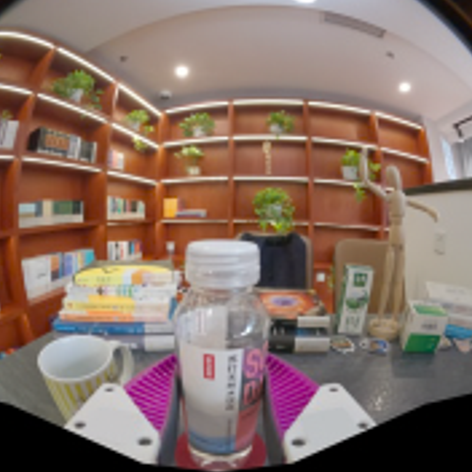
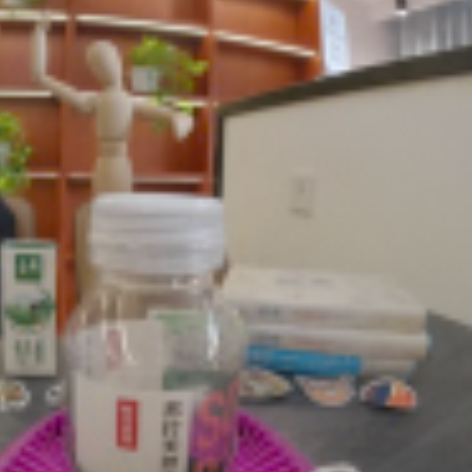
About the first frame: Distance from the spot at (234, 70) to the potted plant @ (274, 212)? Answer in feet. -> 4.8 feet
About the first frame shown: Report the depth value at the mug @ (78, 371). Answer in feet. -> 0.6 feet
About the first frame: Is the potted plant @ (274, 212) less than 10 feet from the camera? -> yes
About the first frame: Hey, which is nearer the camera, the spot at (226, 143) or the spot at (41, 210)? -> the spot at (41, 210)
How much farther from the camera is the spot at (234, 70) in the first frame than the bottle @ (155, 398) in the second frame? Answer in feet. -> 5.7 feet
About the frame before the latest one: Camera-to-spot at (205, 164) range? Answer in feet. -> 8.1 feet
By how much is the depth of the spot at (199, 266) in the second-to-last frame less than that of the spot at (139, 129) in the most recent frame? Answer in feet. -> 7.6 feet
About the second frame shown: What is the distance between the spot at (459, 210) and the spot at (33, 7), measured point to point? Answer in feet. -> 7.3 feet
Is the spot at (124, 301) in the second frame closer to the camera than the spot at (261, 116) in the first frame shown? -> yes
